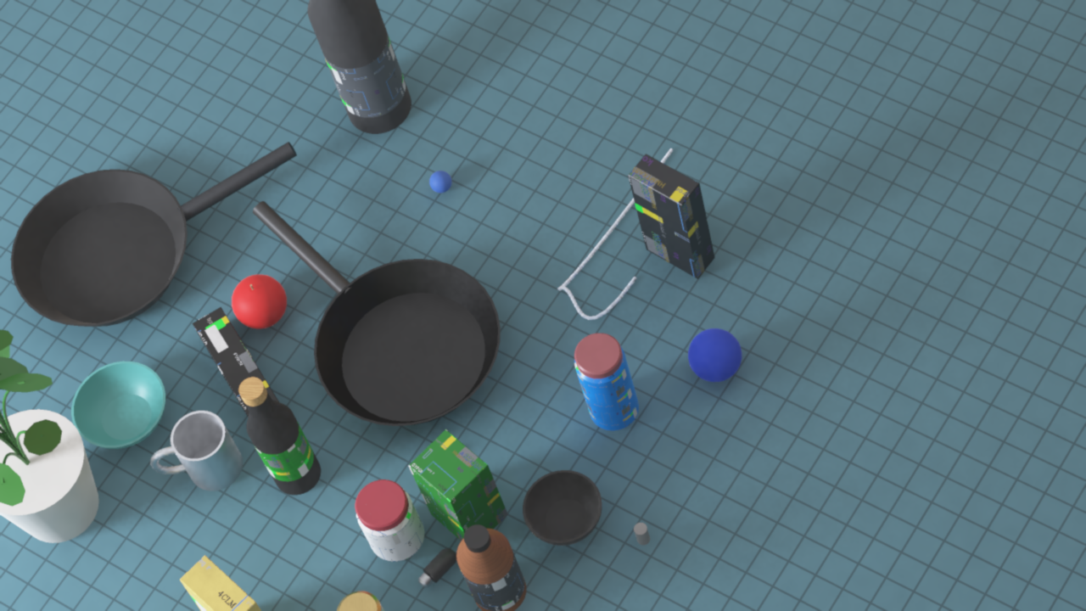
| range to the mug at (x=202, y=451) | 11.1 ft |
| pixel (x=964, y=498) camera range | 10.4 ft |
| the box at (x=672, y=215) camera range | 10.7 ft |
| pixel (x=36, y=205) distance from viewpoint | 11.7 ft |
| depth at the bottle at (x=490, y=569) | 10.2 ft |
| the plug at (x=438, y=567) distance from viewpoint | 10.6 ft |
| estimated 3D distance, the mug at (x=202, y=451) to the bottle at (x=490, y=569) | 1.6 ft |
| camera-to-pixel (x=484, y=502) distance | 10.5 ft |
